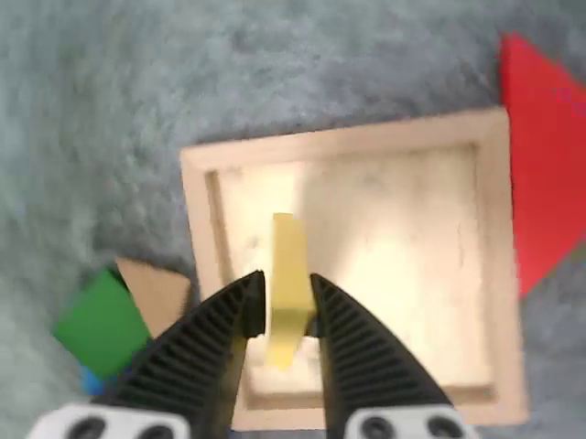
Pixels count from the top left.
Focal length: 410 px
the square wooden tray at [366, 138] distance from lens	16.8 cm
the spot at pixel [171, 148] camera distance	19.3 cm
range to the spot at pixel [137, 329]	18.9 cm
